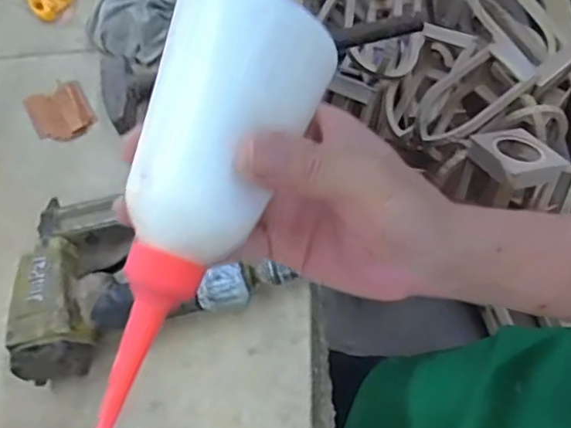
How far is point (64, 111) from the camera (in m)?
0.572
